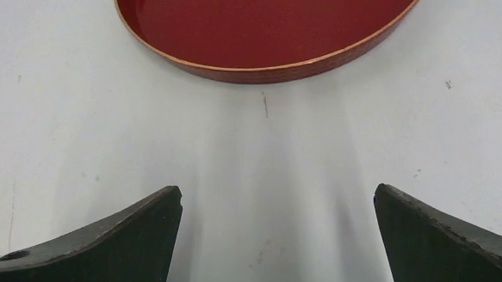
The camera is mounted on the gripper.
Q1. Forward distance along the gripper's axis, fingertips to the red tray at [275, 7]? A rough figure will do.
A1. 223 millimeters

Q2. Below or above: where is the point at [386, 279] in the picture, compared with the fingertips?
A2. below

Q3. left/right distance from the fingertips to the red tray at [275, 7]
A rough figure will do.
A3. left: 2 millimeters

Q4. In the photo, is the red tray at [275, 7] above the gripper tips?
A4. yes

